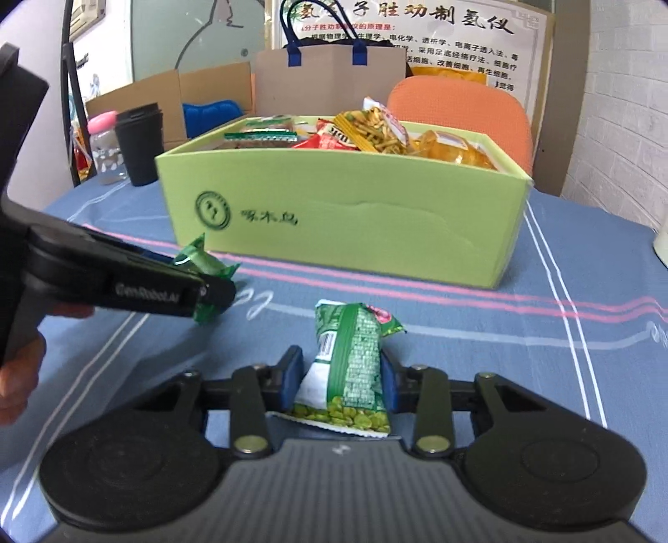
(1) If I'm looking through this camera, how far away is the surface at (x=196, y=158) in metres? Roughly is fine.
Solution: 0.20 m, roughly.
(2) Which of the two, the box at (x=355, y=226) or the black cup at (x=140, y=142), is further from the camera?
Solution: The black cup is further away.
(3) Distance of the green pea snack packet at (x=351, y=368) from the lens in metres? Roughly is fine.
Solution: It's roughly 0.12 m from the lens.
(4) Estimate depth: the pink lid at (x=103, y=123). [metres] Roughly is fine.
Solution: Looks like 0.36 m.
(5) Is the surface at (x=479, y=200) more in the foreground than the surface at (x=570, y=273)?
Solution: yes
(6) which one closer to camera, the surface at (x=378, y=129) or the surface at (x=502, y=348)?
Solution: The surface at (x=502, y=348) sits closer.
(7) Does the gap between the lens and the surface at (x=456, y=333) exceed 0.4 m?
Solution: no
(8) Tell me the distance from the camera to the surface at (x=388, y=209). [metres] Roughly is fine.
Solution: 0.20 m from the camera.
